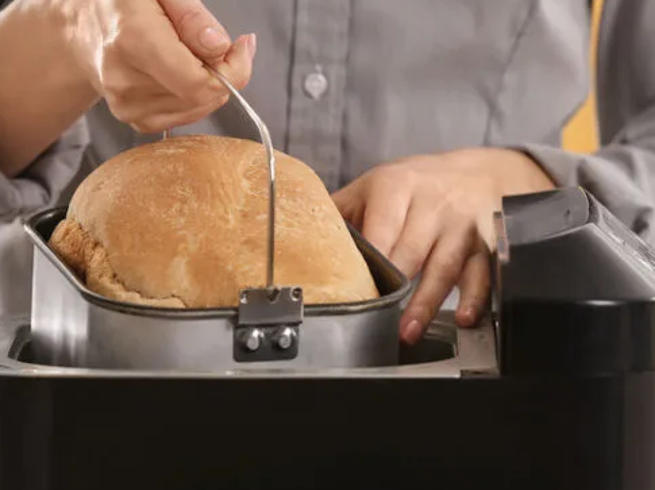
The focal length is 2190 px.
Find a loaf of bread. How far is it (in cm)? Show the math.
Location: (207, 227)
Edge pixels: (65, 216), (355, 246)
Size in pixels = √((355 - 65)² + (246 - 216)²) = 292 px
True size ≈ 14.4 cm
Depth = focal length × true size / size in pixels = 2190 × 14.4 / 292 = 108.0 cm
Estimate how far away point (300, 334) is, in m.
1.014
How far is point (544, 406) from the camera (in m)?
0.995
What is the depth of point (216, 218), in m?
1.076
